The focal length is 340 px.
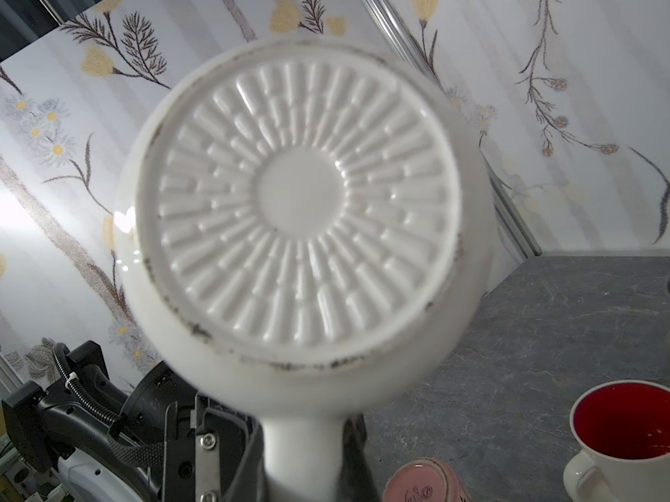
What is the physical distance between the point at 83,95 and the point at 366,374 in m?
0.810

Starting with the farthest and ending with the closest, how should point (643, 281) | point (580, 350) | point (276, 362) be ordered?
point (643, 281), point (580, 350), point (276, 362)

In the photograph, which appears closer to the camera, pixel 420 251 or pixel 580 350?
pixel 420 251

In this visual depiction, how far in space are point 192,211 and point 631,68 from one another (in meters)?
0.666

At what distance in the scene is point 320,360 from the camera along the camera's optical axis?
65mm

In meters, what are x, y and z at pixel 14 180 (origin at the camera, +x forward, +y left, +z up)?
(0.590, 0.611, 0.127)

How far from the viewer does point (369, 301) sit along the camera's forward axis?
0.227 feet

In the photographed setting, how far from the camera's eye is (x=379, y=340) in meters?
0.067

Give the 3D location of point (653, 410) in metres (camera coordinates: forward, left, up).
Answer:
(0.335, -0.284, -0.135)

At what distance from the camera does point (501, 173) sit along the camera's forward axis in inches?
31.63

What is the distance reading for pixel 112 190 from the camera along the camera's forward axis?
63.5 cm

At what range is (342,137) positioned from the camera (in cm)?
7.8

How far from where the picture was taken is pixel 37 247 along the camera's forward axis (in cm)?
59.9

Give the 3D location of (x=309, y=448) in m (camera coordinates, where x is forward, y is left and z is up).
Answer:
(0.070, 0.005, -0.038)

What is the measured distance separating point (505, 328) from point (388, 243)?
67.2 centimetres

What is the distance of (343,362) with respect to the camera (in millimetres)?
65

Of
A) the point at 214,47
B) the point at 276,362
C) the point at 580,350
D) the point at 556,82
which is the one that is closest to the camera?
the point at 276,362

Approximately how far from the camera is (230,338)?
65 mm

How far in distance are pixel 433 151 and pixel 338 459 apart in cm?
6.6

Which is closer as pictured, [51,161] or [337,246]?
[337,246]

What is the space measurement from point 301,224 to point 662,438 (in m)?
0.431

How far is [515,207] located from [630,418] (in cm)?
55.6
